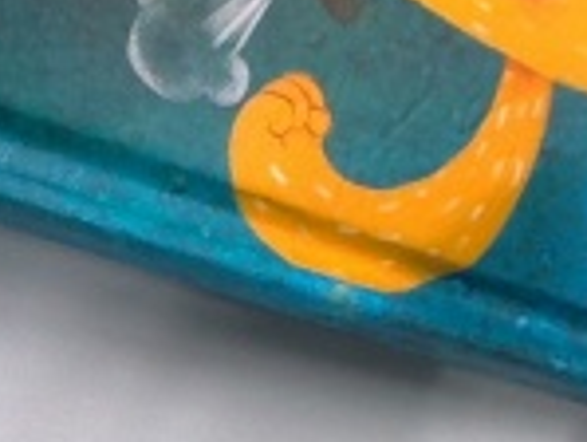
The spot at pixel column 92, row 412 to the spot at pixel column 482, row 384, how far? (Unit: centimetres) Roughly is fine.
5
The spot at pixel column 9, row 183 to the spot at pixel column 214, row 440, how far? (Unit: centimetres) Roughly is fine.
4
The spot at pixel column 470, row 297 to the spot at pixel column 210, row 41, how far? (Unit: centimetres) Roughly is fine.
4
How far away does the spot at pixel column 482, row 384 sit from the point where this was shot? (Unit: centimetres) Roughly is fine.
12
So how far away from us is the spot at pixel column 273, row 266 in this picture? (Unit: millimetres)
92
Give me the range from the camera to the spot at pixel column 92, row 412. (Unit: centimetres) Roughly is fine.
10
